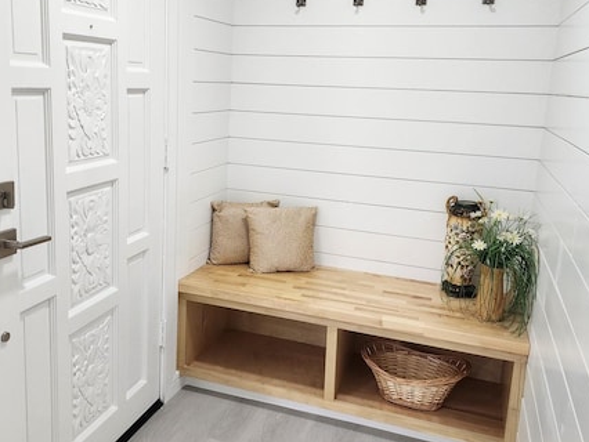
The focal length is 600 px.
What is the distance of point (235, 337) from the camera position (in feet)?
10.2

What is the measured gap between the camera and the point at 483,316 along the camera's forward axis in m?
2.49

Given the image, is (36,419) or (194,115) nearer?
(36,419)

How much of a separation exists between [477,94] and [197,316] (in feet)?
5.26

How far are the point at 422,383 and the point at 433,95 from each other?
1.24 metres

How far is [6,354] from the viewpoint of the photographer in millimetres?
1655

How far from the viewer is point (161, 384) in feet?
8.64

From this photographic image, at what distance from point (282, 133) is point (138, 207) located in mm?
943

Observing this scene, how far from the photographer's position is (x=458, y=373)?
260 centimetres

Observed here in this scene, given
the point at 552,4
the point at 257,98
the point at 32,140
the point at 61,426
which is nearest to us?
the point at 32,140

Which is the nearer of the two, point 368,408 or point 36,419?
point 36,419

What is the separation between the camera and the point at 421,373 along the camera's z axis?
2.74 metres

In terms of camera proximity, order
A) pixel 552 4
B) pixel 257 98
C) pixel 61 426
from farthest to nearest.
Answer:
pixel 257 98 > pixel 552 4 > pixel 61 426

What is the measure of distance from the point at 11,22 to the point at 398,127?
69.0 inches

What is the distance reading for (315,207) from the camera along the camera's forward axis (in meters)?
2.90

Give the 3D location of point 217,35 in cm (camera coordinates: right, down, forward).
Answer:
(-36, -86, 273)

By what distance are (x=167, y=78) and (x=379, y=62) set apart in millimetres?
987

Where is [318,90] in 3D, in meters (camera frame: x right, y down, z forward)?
(0.11, -0.62, 2.84)

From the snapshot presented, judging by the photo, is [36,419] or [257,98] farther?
[257,98]

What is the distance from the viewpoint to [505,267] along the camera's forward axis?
2.40m

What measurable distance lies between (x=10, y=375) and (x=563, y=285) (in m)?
1.58

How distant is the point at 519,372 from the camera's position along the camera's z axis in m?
2.33

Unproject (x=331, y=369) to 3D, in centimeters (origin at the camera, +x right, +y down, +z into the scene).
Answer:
(15, 63, 259)
